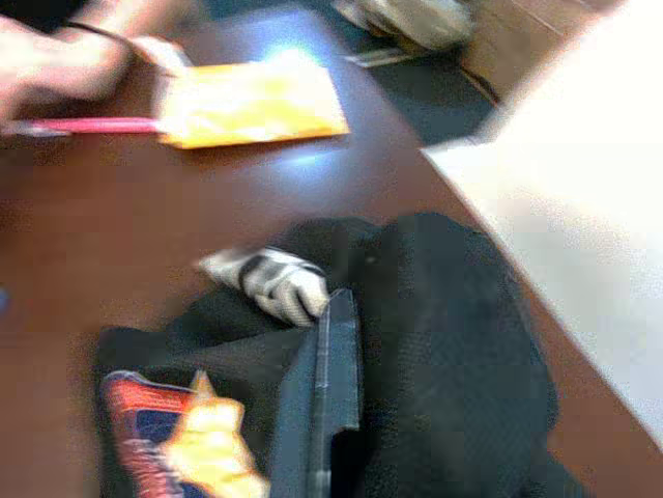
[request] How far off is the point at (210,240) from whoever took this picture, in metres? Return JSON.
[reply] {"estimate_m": 0.294}
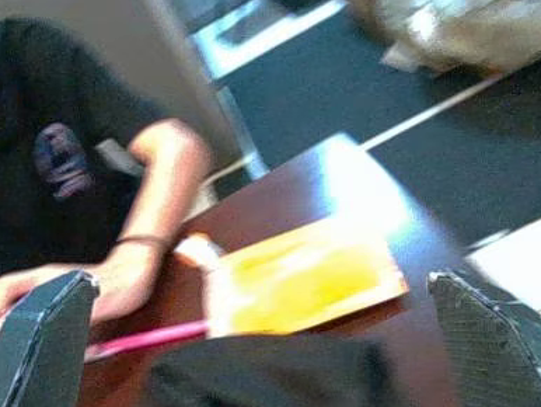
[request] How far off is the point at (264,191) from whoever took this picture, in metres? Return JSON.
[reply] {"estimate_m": 0.583}
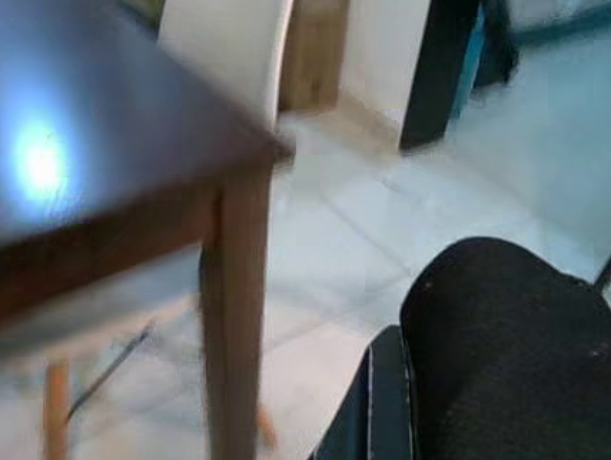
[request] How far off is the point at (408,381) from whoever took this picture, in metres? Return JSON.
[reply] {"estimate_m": 0.091}
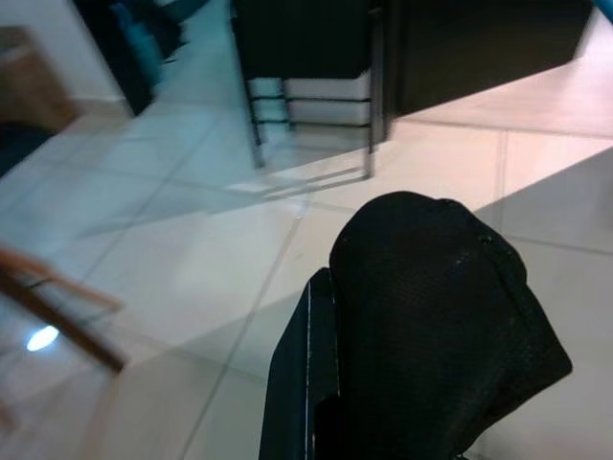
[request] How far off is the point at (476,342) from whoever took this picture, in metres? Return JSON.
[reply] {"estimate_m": 0.068}
